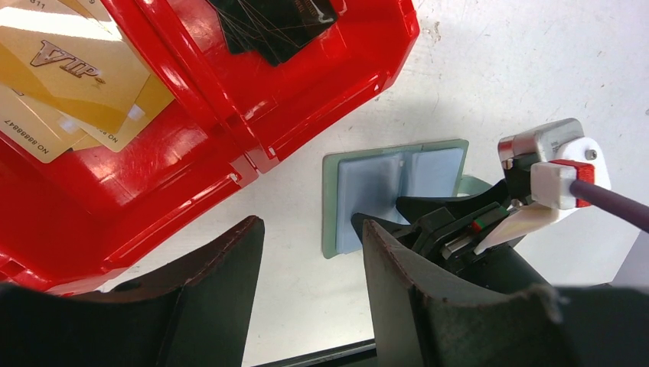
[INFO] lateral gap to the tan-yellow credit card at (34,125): left: 16.3 cm
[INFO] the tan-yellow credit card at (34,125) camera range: 19.0 cm
